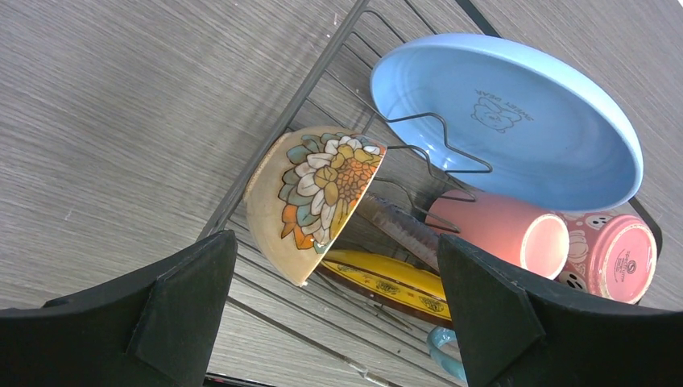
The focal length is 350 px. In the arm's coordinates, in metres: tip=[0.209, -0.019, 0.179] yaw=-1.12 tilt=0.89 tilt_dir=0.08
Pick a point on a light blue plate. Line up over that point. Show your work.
Light blue plate: pixel (534, 120)
Spot straight below the gripper: (300, 223)
Gap right in the picture: about 0.171 m
Gap up in the picture: about 0.065 m
Picture right, in the arm's axes = (cos(yaw), sin(yaw)) = (cos(-1.12), sin(-1.12)) = (0.436, -0.900)
Picture up, in the arm's axes = (-sin(yaw), cos(yaw)) = (0.900, 0.436)
Move = gap right * picture right + gap up * picture up = 0.171 * (0.436, -0.900) + 0.065 * (0.900, 0.436) = (0.133, -0.126) m
New position = tip + move = (0.209, -0.019) + (0.133, -0.126) = (0.342, -0.145) m
Length of the move = sqrt(0.133^2 + (-0.126)^2) = 0.183 m
Lined up to begin with (within 0.02 m)? 0.183 >= 0.02, so no
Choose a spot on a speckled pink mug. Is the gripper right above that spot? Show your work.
Speckled pink mug: pixel (608, 270)
Spot straight below the gripper: (300, 223)
Gap right in the picture: about 0.263 m
Gap up in the picture: about -0.054 m
Picture right, in the arm's axes = (cos(yaw), sin(yaw)) = (cos(-1.12), sin(-1.12)) = (0.436, -0.900)
Picture up, in the arm's axes = (-sin(yaw), cos(yaw)) = (0.900, 0.436)
Move = gap right * picture right + gap up * picture up = 0.263 * (0.436, -0.900) + (-0.054) * (0.900, 0.436) = (0.066, -0.260) m
New position = tip + move = (0.209, -0.019) + (0.066, -0.260) = (0.275, -0.279) m
Length of the move = sqrt(0.066^2 + (-0.260)^2) = 0.268 m
Lined up (within 0.02 m)? 0.268 >= 0.02, so no
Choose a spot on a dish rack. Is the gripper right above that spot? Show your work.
Dish rack: pixel (340, 106)
Spot straight below the gripper: (300, 223)
Gap right in the picture: about 0.077 m
Gap up in the picture: about 0.090 m
Picture right, in the arm's axes = (cos(yaw), sin(yaw)) = (cos(-1.12), sin(-1.12)) = (0.436, -0.900)
Picture up, in the arm's axes = (-sin(yaw), cos(yaw)) = (0.900, 0.436)
Move = gap right * picture right + gap up * picture up = 0.077 * (0.436, -0.900) + 0.090 * (0.900, 0.436) = (0.115, -0.030) m
New position = tip + move = (0.209, -0.019) + (0.115, -0.030) = (0.324, -0.049) m
Length of the move = sqrt(0.115^2 + (-0.030)^2) = 0.119 m
Lined up (within 0.02 m)? 0.119 >= 0.02, so no
